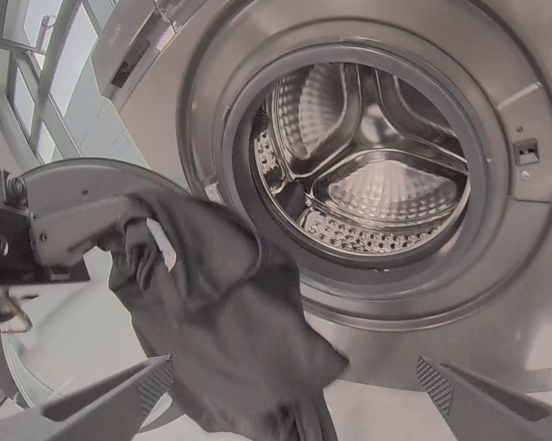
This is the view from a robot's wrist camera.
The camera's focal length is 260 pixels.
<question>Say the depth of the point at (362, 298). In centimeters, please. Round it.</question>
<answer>36</answer>
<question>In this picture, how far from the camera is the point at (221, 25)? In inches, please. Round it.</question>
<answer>9</answer>
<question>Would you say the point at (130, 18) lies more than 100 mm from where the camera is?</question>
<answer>yes</answer>
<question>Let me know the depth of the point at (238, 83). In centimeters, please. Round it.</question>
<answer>27</answer>
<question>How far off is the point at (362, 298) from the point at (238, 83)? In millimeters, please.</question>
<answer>325</answer>
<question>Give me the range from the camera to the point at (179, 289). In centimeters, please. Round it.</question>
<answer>15</answer>
